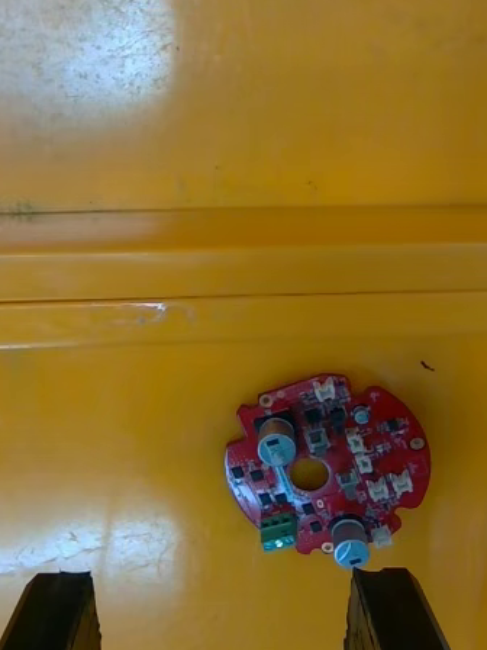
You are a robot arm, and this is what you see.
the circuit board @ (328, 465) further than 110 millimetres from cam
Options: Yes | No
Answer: Yes
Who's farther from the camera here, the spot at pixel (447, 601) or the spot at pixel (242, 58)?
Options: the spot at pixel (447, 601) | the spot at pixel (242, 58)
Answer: the spot at pixel (447, 601)
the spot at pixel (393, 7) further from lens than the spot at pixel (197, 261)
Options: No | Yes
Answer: Yes
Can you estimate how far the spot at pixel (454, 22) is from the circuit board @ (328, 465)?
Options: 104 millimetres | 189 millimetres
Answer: 189 millimetres
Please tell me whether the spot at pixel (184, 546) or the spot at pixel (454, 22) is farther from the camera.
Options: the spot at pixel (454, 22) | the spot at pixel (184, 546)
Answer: the spot at pixel (184, 546)
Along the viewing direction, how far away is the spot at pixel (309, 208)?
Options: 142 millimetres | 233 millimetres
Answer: 233 millimetres
